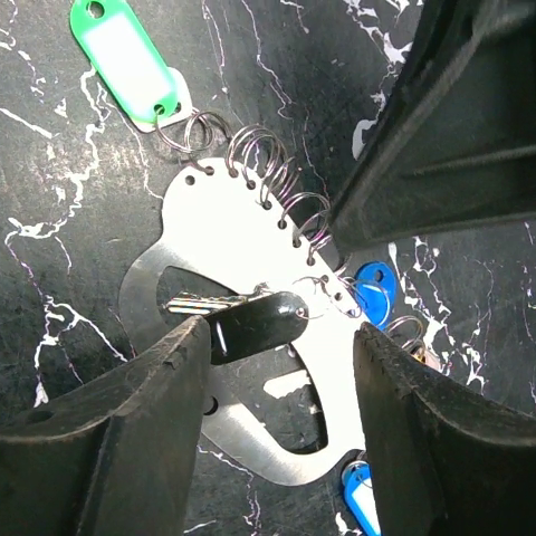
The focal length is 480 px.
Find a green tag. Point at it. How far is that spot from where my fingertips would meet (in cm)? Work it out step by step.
Where the fingertips would meet: pixel (279, 330), depth ≈ 14.9 cm
Green tag: pixel (109, 34), depth ≈ 17.0 cm
Forward = object depth − fingertip depth = 17.0 − 14.9 = 2.1 cm
Right of the fingertips ≈ -6.0 cm
Down from the fingertips ≈ -10.2 cm
Straight-line distance = √(forward² + right² + down²) = √(2.1² + (-6.0)² + (-10.2)²) = 12.0 cm
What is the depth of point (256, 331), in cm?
19.2
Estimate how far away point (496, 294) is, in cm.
26.1
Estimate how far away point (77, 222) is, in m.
0.17
